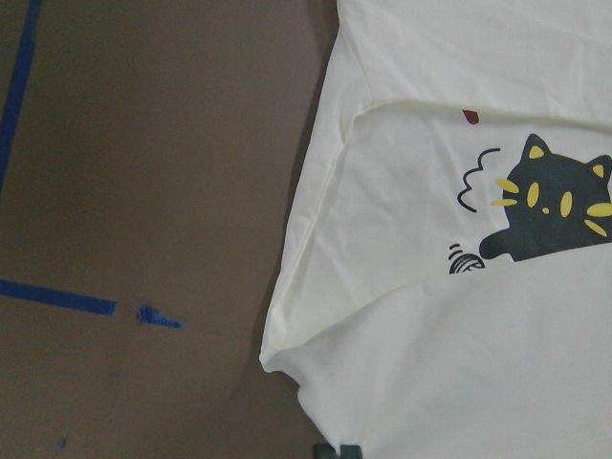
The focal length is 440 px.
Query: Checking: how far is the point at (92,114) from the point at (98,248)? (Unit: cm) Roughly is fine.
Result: approx. 9 cm
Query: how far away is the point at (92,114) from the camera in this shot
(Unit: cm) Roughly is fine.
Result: approx. 30 cm
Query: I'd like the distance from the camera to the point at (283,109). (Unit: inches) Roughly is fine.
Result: approx. 13 in
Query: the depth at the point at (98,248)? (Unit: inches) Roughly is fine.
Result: approx. 12 in
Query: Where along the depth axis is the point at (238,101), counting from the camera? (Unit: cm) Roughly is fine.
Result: approx. 32 cm
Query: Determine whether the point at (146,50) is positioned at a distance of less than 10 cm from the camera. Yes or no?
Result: no
